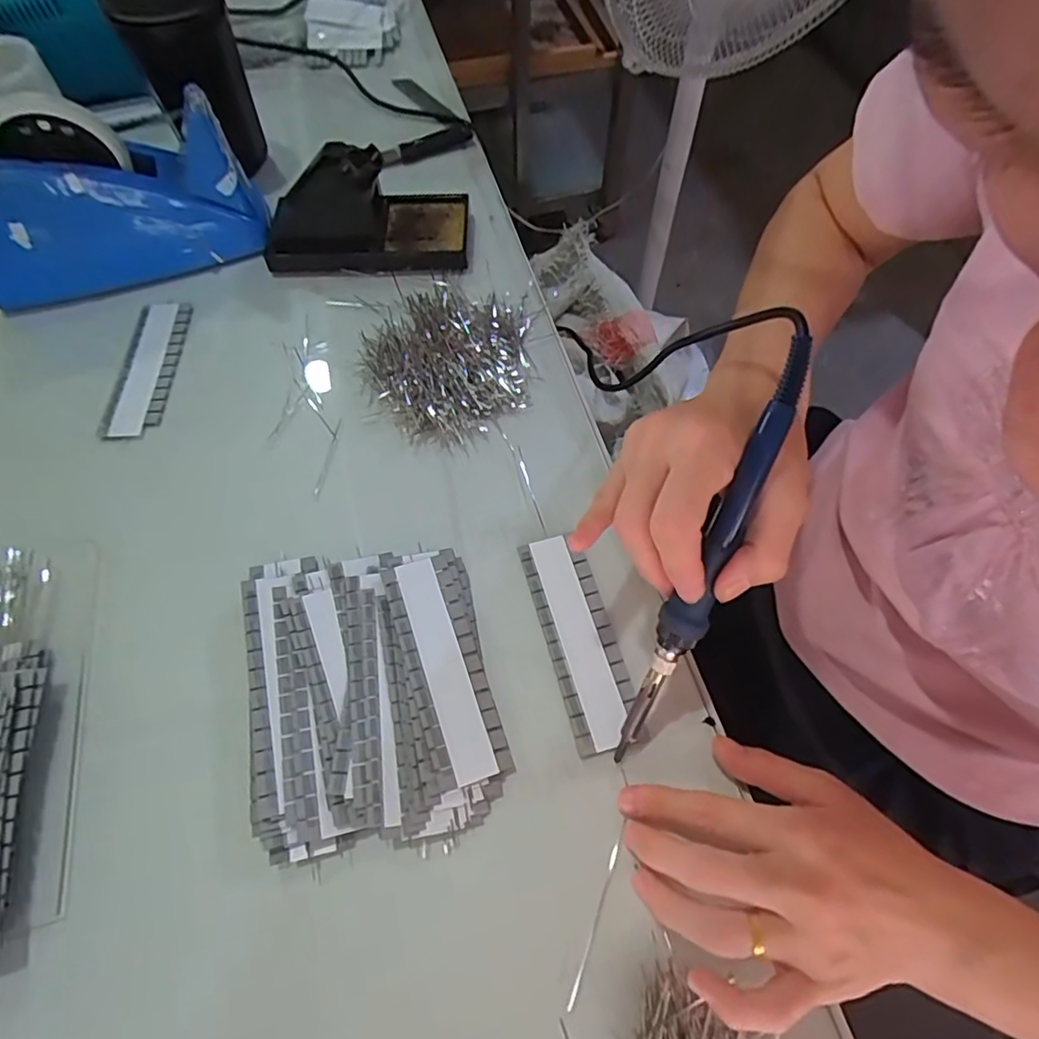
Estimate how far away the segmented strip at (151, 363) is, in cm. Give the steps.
Edges: (171, 303), (126, 439)
Physical size ~ 10.4 cm
Size in the image = sqrt((171 - 126)**2 + (439 - 303)**2) = 143 px
Focal length ~ 620 px
Distance from the camera = focal length * physical size / size in the image = 620 * 10.4 / 143 = 45.1 cm
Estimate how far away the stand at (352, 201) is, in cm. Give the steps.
Edges: (272, 216), (469, 215)
Physical size ~ 15.3 cm
Size in the image = sqrt((469 - 272)**2 + (216 - 215)**2) = 197 px
Distance from the camera = focal length * physical size / size in the image = 620 * 15.3 / 197 = 48.2 cm
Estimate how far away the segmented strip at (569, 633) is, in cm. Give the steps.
Edges: (551, 536), (614, 749)
Physical size ~ 12.7 cm
Size in the image = sqrt((614 - 551)**2 + (749 - 536)**2) = 222 px
Distance from the camera = focal length * physical size / size in the image = 620 * 12.7 / 222 = 35.5 cm
